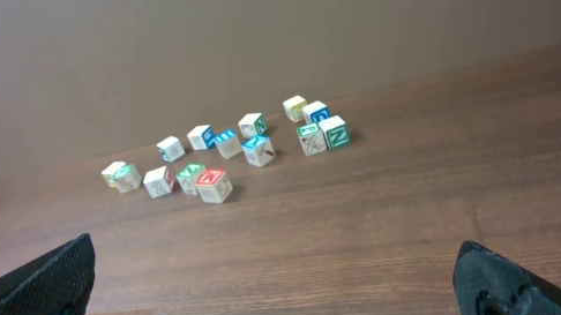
Operator: Teleop here, how wide is the small wooden cube at x=212, y=182 so I can set the jaws in cm? Round it.
Robot: I'd say 4 centimetres.
Operator: If you stretched a string from the small wooden cube at x=212, y=182 straight to the pale wooden cube at x=259, y=150, how long would it be in cm? Round it.
Robot: roughly 8 centimetres
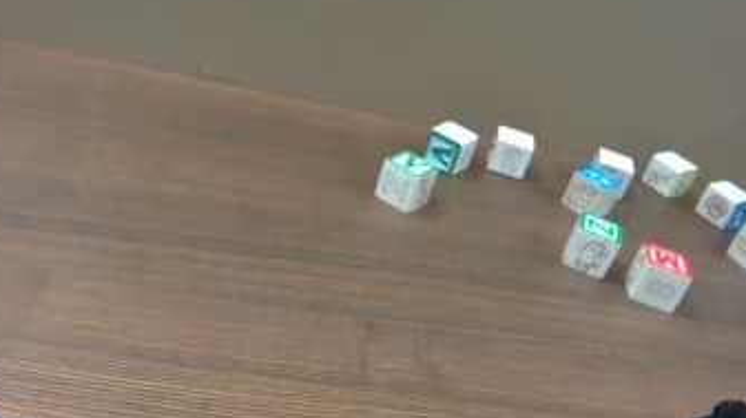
Operator: Teleop here, how wide is the pale wooden cube at x=658, y=273 so I can set the jaws in cm? Round it.
Robot: I'd say 4 centimetres.
Operator: If you stretched a string from the small wooden cube at x=408, y=173 straight to the pale wooden cube at x=658, y=273, how long would it be in cm? Round it.
Robot: roughly 18 centimetres
